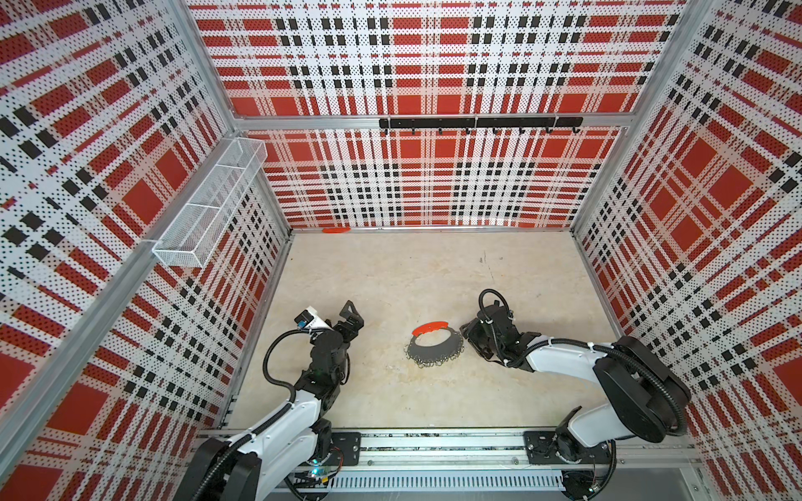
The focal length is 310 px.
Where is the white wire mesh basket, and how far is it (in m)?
(208, 213), 0.759 m
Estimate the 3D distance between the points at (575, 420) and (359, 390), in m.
0.536
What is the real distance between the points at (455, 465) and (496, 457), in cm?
10.2
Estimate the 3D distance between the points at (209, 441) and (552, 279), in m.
1.022
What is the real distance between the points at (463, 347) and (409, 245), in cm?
46.0
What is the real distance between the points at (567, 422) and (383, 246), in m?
0.823
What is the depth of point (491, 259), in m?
1.143
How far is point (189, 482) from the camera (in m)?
0.417
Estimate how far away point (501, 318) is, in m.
0.712
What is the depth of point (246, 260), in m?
1.020
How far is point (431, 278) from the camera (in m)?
1.100
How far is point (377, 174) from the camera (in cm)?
110.4
